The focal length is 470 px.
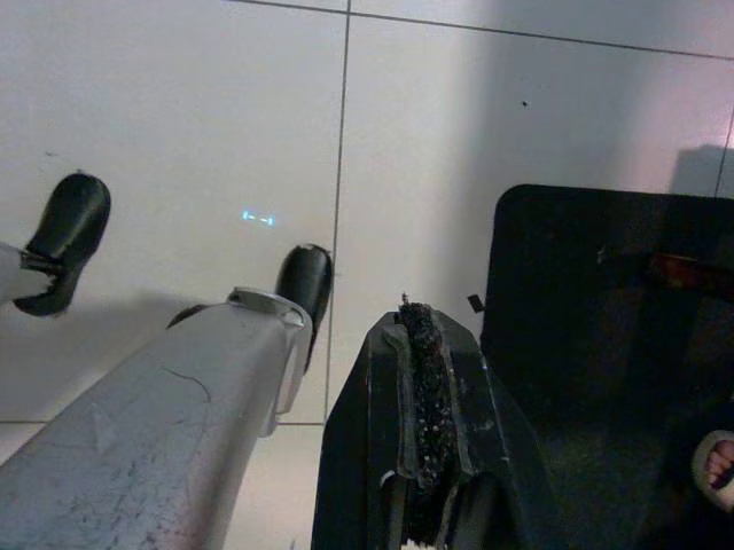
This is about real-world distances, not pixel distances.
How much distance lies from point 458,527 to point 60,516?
0.333ft

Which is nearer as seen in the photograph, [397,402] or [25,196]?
[397,402]

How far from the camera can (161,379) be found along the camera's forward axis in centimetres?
17.9

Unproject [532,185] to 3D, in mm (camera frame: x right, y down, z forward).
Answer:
(238, -121, 670)

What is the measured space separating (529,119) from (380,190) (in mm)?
230

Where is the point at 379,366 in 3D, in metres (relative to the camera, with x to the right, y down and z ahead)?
(0.002, 0.018, 0.084)

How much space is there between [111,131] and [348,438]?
65.4 cm

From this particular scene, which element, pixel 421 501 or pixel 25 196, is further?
pixel 25 196

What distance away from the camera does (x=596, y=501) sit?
70.5 centimetres

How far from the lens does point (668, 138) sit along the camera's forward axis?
66.5 centimetres

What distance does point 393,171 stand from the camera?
63.4 centimetres

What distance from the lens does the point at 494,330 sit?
0.675 m

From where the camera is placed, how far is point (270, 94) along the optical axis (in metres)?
0.604

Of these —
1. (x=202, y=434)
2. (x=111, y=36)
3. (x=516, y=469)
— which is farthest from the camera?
(x=111, y=36)

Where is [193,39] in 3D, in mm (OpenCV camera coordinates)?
(-223, -293, 592)

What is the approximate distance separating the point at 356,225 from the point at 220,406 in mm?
499

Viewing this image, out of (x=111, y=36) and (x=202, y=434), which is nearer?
(x=202, y=434)

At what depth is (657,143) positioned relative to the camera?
2.174 feet

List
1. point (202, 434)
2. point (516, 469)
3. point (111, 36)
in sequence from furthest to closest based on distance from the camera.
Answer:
point (111, 36) → point (202, 434) → point (516, 469)

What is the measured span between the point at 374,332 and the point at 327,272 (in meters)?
0.531

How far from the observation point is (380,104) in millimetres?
624

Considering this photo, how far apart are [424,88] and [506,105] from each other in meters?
0.116

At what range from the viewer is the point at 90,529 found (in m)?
0.113
